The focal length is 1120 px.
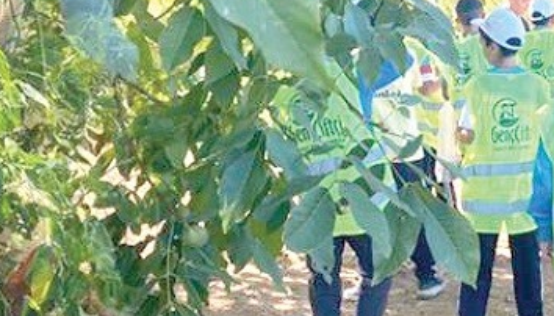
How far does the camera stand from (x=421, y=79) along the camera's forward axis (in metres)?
5.17

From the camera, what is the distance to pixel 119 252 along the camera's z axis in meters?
2.13

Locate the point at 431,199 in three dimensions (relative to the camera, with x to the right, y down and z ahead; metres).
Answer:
(0.20, 0.05, 1.46)

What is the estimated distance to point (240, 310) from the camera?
4.98 m

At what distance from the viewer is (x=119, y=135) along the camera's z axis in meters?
2.21

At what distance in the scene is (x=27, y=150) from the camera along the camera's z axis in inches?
84.5

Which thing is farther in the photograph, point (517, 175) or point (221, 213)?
point (517, 175)

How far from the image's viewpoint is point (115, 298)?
2037 mm

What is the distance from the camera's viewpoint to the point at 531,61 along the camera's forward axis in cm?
591

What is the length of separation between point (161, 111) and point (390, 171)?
1.63 ft

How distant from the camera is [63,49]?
2.15 metres

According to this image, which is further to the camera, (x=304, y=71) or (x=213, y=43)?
(x=213, y=43)

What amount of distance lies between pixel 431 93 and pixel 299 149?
3455 millimetres

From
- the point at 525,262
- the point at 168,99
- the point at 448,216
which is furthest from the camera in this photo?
the point at 525,262

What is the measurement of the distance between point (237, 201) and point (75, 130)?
0.70m

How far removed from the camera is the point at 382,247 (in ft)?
4.42

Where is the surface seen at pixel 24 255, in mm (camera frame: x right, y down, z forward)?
(-471, 182, 2055)

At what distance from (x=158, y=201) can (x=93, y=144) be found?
0.37 meters

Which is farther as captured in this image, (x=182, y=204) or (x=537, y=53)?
(x=537, y=53)

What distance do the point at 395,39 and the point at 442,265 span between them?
20.1 inches

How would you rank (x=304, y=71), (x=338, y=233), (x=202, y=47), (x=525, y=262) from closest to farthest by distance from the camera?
(x=304, y=71) < (x=202, y=47) < (x=338, y=233) < (x=525, y=262)

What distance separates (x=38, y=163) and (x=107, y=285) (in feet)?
0.85

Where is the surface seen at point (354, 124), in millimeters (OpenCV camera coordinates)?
(192, -84, 2822)
